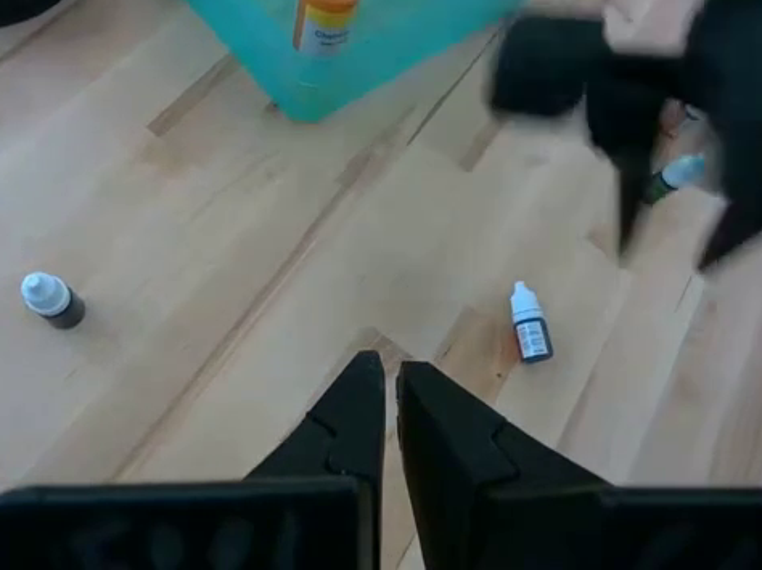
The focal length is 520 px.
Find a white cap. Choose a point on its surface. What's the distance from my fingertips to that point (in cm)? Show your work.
Where the fingertips would meet: at (396, 377), depth ≈ 11.0 cm
White cap: at (45, 289), depth ≈ 23.0 cm
Ahead = object depth − fingertip depth = 23.0 − 11.0 = 12.0 cm
Right of the fingertips ≈ -14.5 cm
Down from the fingertips ≈ -1.7 cm
Distance = √(ahead² + right² + down²) = √(12.0² + (-14.5)² + (-1.7)²) = 18.9 cm
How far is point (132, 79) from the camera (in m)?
0.319
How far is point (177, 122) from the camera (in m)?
0.316
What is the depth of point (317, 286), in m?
0.299
